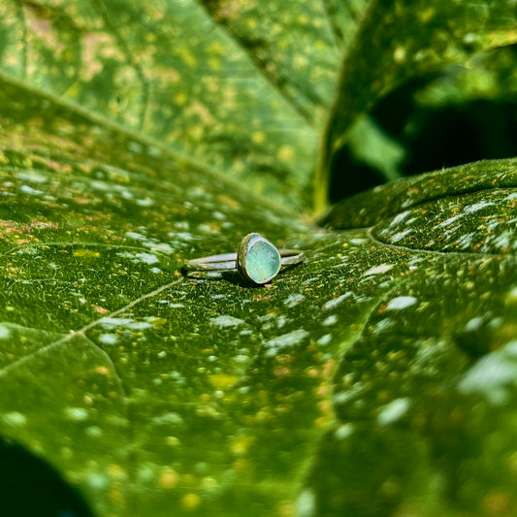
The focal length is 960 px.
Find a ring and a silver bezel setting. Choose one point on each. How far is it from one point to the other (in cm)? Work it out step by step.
Ring: pixel (250, 260), depth: about 15.0 cm
Silver bezel setting: pixel (244, 253), depth: about 15.5 cm
Offset across the image: about 0.1 cm
Depth offset = 15.5 - 15.0 = 0.5 cm
Distance = sqrt(offset across the image^2 + depth offset^2) = sqrt(0.1^2 + 0.5^2) = 0.5 cm
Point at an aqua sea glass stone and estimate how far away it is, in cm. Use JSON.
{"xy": [262, 261], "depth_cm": 15.3}
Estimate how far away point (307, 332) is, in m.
0.128
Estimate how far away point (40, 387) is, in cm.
11.8
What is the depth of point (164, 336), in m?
0.133
